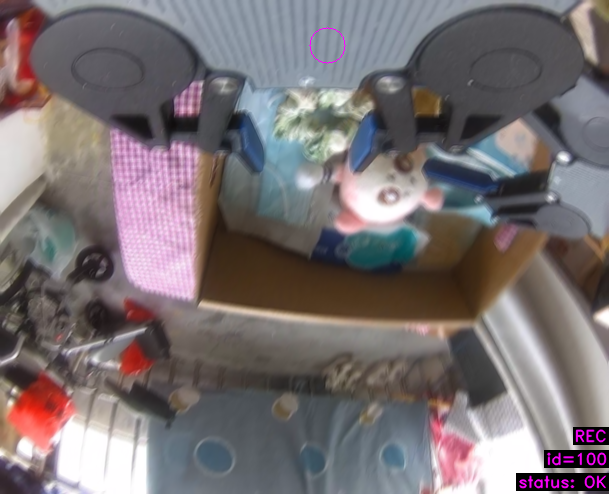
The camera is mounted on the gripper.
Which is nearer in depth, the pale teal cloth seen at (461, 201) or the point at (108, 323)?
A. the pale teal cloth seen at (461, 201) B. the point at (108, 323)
A
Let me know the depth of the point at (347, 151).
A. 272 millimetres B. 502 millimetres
A
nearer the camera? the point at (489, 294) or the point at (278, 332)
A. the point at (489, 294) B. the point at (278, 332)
A
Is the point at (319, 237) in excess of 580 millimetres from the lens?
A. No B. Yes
A
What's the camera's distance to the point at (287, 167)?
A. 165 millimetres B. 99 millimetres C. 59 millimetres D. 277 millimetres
D
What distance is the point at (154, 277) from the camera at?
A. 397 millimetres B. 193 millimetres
A
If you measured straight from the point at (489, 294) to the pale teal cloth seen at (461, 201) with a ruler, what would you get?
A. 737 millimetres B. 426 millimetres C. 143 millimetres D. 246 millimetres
C
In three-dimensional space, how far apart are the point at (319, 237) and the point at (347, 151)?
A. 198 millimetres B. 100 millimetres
B
